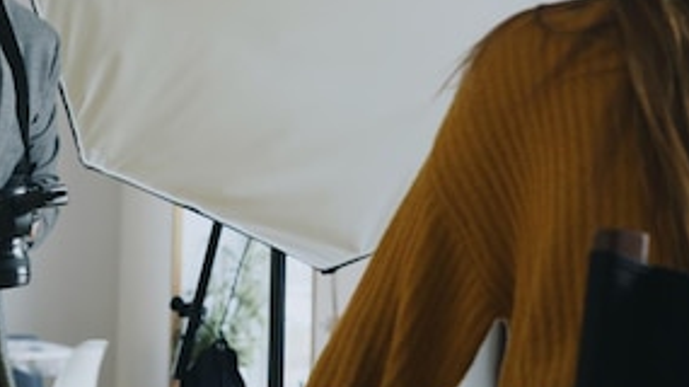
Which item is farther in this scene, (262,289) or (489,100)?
(262,289)

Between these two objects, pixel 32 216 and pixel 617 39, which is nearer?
pixel 617 39

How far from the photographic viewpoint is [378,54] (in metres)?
2.23

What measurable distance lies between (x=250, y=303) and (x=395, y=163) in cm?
533

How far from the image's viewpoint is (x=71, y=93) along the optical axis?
2150 mm

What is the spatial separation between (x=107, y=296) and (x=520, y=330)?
730 cm

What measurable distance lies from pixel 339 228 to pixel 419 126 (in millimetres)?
162

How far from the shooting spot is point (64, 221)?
8.31 meters

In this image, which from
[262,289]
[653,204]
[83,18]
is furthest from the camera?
[262,289]

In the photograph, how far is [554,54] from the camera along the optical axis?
1.32m

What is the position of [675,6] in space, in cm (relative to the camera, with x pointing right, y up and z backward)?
(24, 13, -129)

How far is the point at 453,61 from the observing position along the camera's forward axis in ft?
7.57

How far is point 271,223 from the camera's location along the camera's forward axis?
2.21m

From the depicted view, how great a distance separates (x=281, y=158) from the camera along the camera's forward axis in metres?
2.19

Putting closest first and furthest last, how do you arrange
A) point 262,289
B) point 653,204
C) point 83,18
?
point 653,204
point 83,18
point 262,289

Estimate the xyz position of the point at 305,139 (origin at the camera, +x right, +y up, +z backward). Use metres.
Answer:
(-0.05, 0.07, -2.20)

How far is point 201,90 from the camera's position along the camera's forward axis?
215cm

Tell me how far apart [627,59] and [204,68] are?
0.93 metres

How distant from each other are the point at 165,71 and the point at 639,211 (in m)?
0.96

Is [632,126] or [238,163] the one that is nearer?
[632,126]

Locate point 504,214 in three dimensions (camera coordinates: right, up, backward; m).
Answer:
(0.12, -0.02, -1.37)

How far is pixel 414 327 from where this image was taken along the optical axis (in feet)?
4.59

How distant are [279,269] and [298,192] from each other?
0.10 metres
